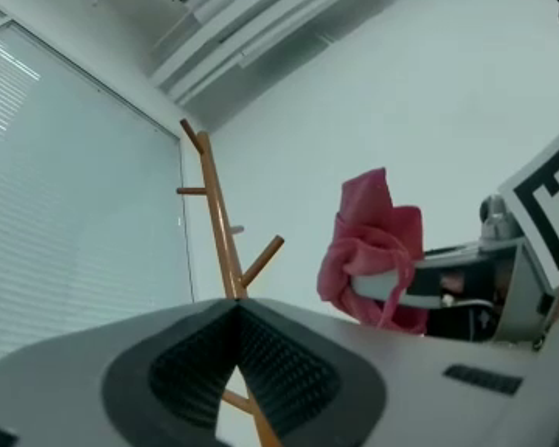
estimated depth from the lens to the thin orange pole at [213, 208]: 41 cm
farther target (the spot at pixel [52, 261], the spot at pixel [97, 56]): the spot at pixel [97, 56]
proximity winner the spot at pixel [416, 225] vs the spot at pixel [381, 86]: the spot at pixel [416, 225]
